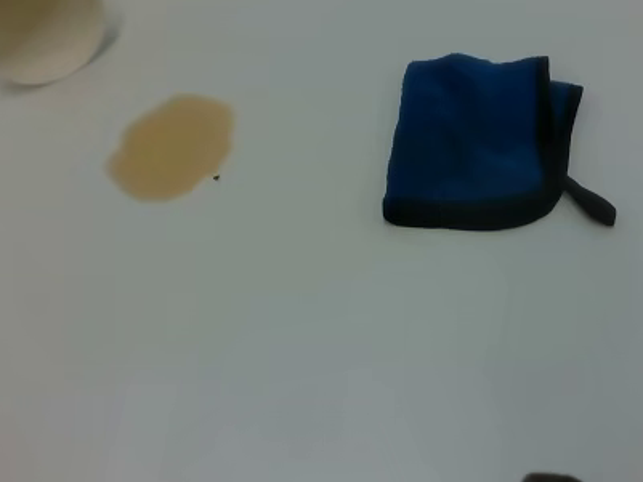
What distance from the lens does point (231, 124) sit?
0.64m

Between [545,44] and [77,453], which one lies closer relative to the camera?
[77,453]

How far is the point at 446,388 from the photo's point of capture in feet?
1.68

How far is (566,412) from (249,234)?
0.695 feet

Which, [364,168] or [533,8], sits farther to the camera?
[533,8]

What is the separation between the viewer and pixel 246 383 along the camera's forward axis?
52.7cm

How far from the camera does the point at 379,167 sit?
60.4 centimetres

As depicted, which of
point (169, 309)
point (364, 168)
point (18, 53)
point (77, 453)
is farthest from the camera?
point (18, 53)

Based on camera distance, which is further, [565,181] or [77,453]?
[565,181]

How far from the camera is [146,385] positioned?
533 millimetres

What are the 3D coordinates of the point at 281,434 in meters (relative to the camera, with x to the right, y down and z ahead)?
(-0.021, 0.102, 0.508)

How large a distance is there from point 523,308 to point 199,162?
0.735ft

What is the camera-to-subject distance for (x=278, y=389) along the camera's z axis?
523mm

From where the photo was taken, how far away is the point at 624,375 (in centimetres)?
50.6

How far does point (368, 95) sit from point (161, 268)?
178 mm

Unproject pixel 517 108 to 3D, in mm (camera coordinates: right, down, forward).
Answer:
(120, -82, 599)

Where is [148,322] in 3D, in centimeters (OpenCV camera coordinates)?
(-9.8, 4.6, 55.6)

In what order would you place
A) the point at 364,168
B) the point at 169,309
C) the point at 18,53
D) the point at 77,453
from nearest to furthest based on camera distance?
the point at 77,453 → the point at 169,309 → the point at 364,168 → the point at 18,53

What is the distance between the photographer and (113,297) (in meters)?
0.57

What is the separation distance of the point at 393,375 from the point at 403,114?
0.588 feet

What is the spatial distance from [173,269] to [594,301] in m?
0.24

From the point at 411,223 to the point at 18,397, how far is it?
0.24m

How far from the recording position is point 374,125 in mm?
624
